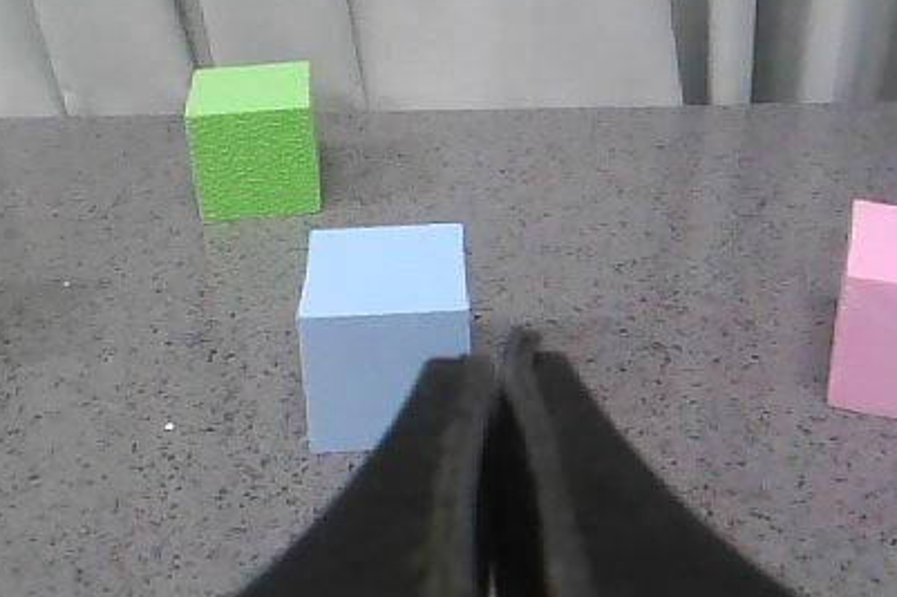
The green cube is at a depth of 536 mm.
The width of the green cube is 59 mm.
